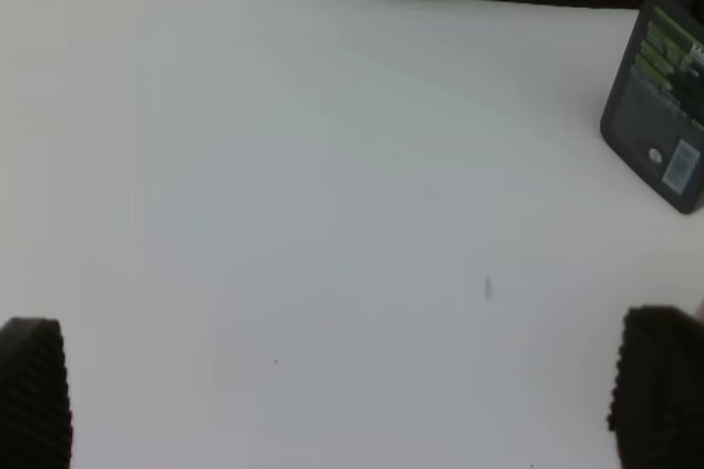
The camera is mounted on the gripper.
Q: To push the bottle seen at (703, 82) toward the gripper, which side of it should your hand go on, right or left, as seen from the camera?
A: right
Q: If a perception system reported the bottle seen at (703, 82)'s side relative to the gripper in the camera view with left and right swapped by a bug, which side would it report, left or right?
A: left
